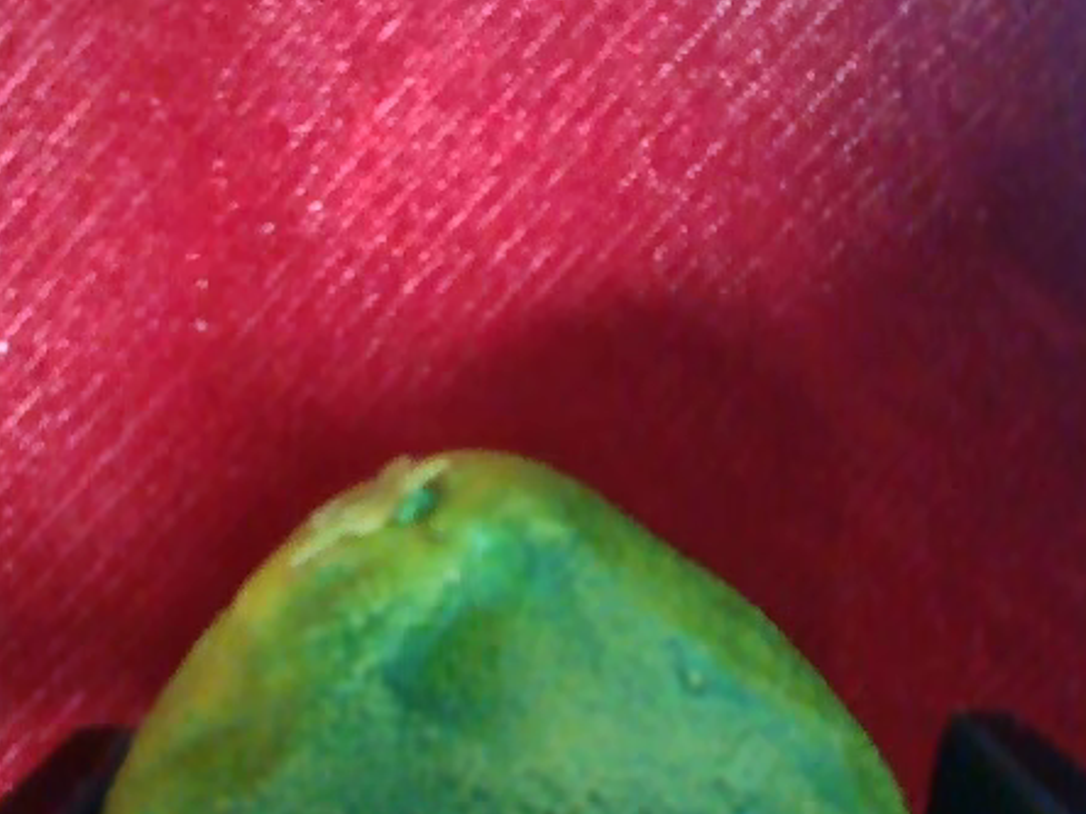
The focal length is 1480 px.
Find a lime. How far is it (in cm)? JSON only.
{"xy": [519, 768], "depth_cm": 8.2}
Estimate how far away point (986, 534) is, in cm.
13.7
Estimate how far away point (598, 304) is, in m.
0.126
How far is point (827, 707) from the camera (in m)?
0.096
